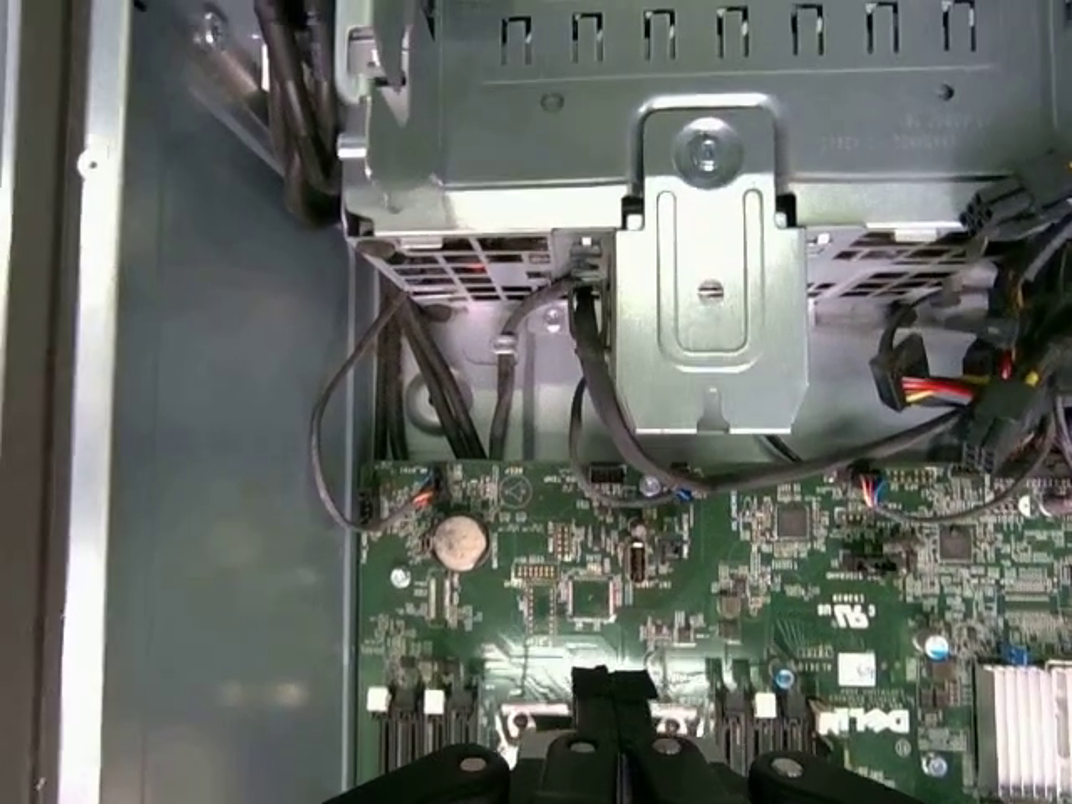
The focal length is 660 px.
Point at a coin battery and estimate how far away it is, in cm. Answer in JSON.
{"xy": [461, 538], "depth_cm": 24.5}
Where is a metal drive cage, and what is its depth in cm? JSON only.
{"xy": [704, 252], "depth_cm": 16.8}
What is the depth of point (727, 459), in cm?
25.8
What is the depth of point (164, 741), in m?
0.138
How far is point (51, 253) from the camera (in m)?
0.110
